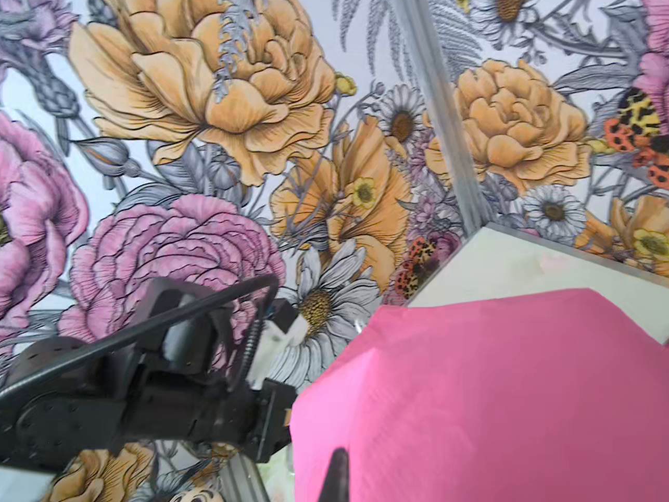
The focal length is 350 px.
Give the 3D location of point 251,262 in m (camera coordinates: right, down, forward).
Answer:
(-0.143, 0.020, 0.623)

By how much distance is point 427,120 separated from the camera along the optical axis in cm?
71.1

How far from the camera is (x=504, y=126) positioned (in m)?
0.632

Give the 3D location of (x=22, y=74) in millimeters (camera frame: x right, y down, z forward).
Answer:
(-356, -188, 427)

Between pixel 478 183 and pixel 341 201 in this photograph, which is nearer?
pixel 341 201

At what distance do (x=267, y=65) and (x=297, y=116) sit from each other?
0.263 feet

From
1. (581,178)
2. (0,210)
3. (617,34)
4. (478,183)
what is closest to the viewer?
(617,34)

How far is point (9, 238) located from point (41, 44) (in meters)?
0.222

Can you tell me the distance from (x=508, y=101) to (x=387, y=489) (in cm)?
66.2

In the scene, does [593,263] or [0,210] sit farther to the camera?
[593,263]

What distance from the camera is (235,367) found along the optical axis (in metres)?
0.330

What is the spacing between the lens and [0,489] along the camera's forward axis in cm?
23.6

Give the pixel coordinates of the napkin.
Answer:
(538, 423)

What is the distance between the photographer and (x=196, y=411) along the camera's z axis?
30.2 centimetres

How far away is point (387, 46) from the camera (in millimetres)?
624

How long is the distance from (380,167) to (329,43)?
0.221 metres

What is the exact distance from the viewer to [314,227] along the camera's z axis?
0.661 m

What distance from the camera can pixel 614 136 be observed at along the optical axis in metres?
0.489
